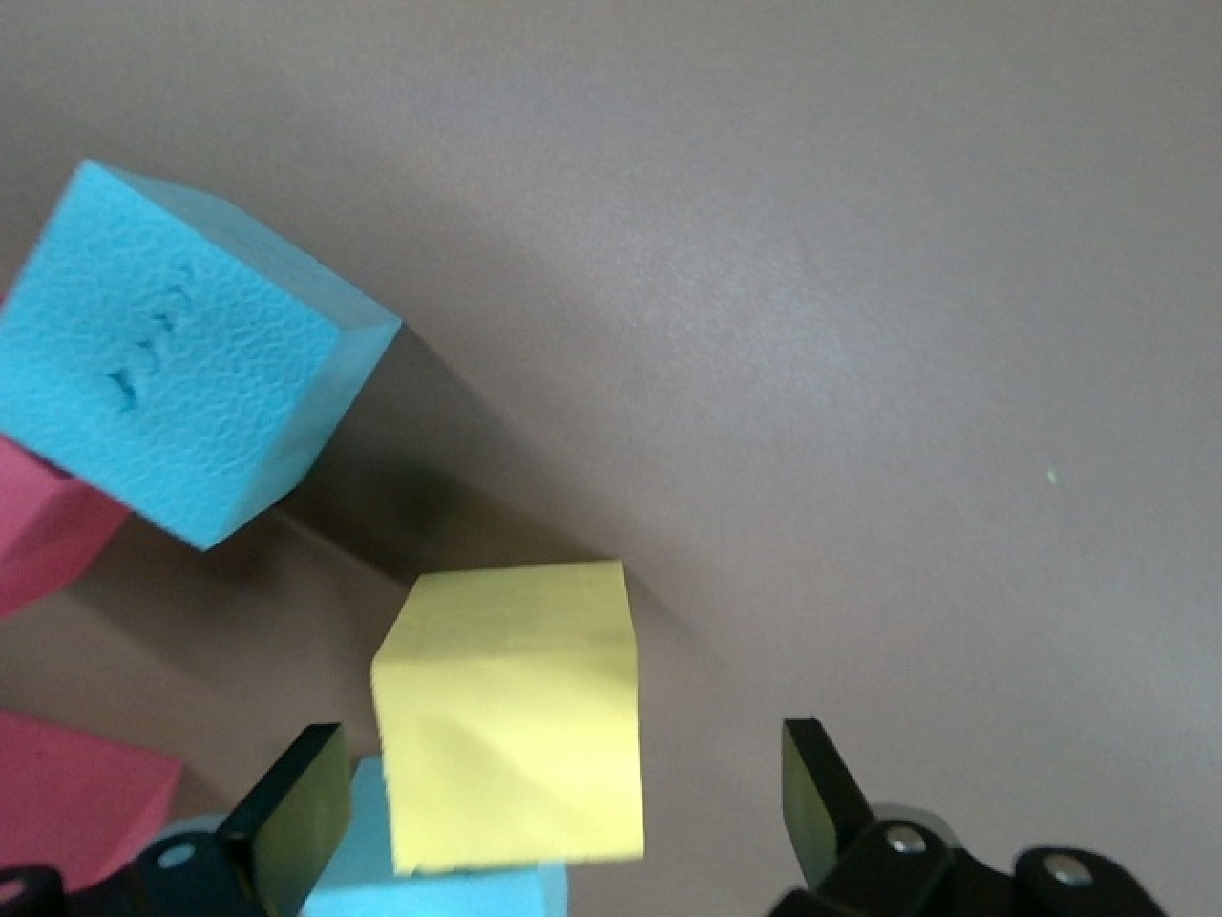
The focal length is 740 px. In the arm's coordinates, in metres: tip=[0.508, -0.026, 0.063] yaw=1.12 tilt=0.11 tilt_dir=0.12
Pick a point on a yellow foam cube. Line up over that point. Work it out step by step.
Yellow foam cube: pixel (510, 713)
Spot straight below the gripper: (566, 710)
Gap right in the image ≈ -0.013 m
Gap up in the image ≈ 0.000 m
Image right, in the arm's axes = (cos(yaw), sin(yaw)) = (cos(1.12), sin(1.12)) = (0.436, 0.900)
Image up, in the arm's axes = (-sin(yaw), cos(yaw)) = (-0.900, 0.436)
Move = gap right × image right + gap up × image up = -0.013 × (0.436, 0.900) + 0.000 × (-0.900, 0.436) = (-0.006, -0.012) m
Goal = tip + move = (0.508, -0.026) + (-0.006, -0.012) = (0.502, -0.038) m
Distance to move = √((-0.006)² + (-0.012)²) = 0.013 m
Lined up before the move (within 0.02 m)? 0.013 < 0.02, so yes
